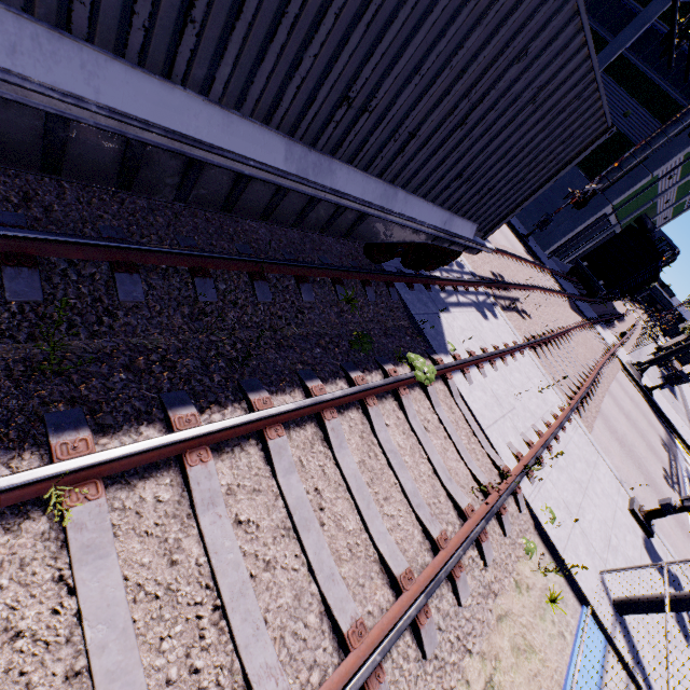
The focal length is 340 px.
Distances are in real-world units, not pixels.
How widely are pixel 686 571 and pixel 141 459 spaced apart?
12.2m

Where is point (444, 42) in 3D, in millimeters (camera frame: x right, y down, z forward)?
(903, -2738, 3123)

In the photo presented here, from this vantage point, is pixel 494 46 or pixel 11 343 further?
pixel 494 46

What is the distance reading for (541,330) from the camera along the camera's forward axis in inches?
506

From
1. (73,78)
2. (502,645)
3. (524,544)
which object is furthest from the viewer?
(524,544)

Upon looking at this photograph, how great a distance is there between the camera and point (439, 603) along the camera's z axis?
11.8 feet

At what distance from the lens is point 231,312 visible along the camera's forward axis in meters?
4.07

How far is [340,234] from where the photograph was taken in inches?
189

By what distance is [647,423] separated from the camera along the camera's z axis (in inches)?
662

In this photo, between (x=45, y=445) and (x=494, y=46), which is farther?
(x=494, y=46)

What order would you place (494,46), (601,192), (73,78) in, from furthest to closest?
(601,192) → (494,46) → (73,78)

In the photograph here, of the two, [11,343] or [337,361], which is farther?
[337,361]

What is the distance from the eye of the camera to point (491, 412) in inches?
259

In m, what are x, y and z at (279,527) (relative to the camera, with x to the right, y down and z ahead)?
(-0.57, 1.60, 3.02)

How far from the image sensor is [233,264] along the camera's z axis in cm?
427

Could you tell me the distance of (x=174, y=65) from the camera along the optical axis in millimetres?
2363

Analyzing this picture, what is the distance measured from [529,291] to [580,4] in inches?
543

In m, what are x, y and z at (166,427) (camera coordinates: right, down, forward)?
(-1.49, 0.69, 2.88)

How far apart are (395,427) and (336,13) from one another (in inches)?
166

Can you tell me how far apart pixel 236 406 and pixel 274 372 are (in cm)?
68

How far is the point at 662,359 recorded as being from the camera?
20297mm

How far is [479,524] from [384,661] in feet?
6.25

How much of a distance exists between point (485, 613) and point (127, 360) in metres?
4.72
